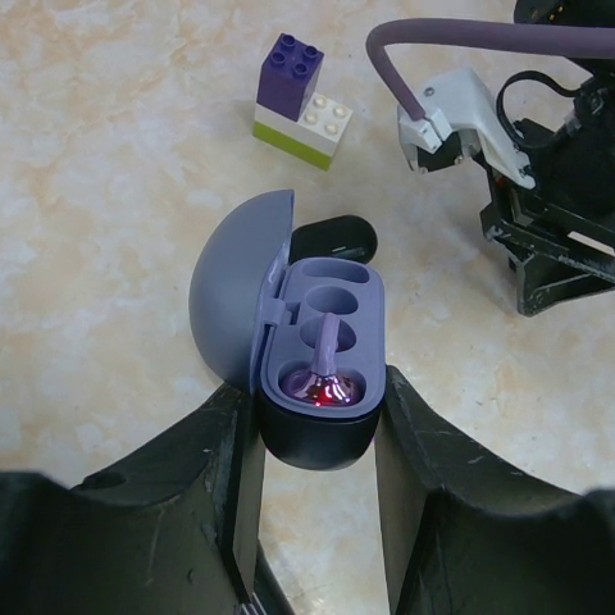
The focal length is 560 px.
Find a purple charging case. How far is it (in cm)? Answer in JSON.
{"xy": [262, 300], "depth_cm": 12.6}
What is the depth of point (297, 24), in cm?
46.7
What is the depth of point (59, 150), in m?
0.39
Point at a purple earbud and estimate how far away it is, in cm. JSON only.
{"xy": [314, 385], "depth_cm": 11.9}
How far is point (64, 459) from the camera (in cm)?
33.2
